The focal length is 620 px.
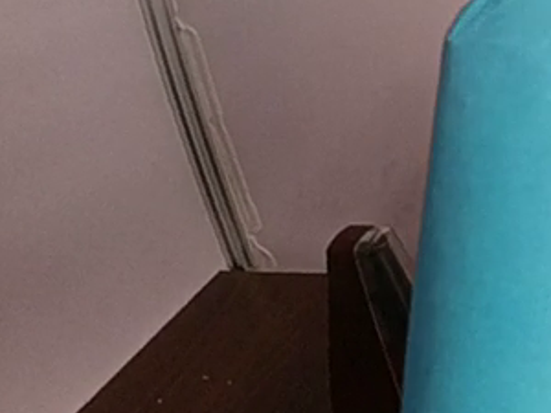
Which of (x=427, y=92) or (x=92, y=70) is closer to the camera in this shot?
(x=427, y=92)

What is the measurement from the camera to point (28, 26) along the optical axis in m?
0.658

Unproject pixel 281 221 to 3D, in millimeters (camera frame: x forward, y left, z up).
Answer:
(892, -9, -21)

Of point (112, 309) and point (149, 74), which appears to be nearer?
point (112, 309)

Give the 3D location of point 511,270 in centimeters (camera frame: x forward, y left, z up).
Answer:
(8.5, -3.4, -1.0)

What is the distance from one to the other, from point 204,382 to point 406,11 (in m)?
0.468

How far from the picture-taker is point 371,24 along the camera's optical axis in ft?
2.227

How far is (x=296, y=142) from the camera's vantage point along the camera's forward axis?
2.667 ft

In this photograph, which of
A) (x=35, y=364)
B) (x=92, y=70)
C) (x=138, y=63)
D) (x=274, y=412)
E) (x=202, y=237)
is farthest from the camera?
(x=202, y=237)

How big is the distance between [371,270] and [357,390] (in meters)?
0.104

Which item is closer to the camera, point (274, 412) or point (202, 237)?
point (274, 412)

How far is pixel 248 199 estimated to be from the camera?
907 mm

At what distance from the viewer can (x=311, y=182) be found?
83.3 centimetres

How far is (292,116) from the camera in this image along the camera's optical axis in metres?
0.799

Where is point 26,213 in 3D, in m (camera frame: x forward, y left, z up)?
(0.658, 0.279, -0.013)

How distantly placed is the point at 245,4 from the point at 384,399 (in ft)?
1.713

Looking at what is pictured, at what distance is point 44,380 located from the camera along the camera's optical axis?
0.658m

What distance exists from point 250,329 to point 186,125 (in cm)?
30.4

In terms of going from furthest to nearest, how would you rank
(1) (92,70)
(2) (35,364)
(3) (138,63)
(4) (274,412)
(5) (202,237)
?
(5) (202,237) → (3) (138,63) → (1) (92,70) → (2) (35,364) → (4) (274,412)

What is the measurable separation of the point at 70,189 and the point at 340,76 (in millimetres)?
351

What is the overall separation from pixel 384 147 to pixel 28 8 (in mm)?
460

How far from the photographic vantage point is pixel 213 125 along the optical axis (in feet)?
2.842

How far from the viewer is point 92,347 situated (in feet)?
2.355
